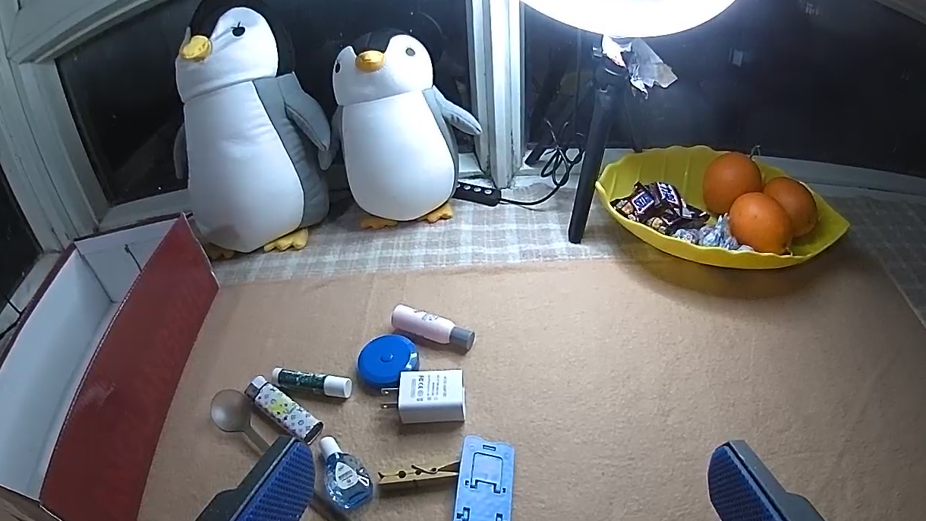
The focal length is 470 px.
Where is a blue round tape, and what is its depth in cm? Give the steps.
Pixel: (388, 360)
Edges: (362, 384), (410, 339)
Size in the image = √((410 − 362)² + (384 − 339)²) = 66 px
Physical size ≈ 5.4 cm
Depth = focal length × physical size / size in the image = 470 × 5.4 / 66 = 38.5 cm
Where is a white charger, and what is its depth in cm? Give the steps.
Pixel: (432, 398)
Edges: (397, 398), (465, 396)
Size in the image = √((465 − 397)² + (398 − 396)²) = 68 px
Physical size ≈ 4.9 cm
Depth = focal length × physical size / size in the image = 470 × 4.9 / 68 = 33.9 cm
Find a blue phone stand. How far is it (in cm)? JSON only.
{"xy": [483, 493], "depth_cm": 28.7}
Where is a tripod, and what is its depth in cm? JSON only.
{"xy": [596, 146], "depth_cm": 45.3}
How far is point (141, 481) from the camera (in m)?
0.275
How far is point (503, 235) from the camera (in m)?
0.505
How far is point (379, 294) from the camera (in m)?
0.440
